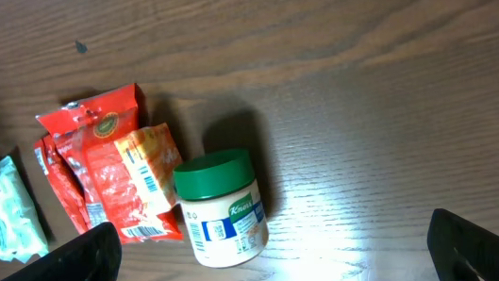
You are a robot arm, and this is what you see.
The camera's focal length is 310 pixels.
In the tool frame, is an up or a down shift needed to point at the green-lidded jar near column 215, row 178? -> Move the gripper down.
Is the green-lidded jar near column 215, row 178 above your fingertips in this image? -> Yes.
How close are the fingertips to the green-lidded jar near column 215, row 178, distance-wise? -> I'd put it at 142 millimetres.
